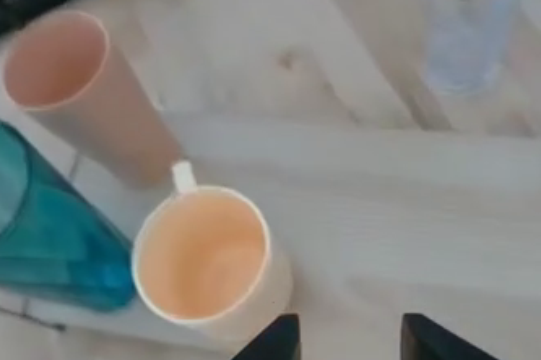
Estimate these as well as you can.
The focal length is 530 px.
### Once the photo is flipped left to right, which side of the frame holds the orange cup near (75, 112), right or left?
Right

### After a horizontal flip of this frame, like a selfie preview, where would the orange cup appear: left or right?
Right

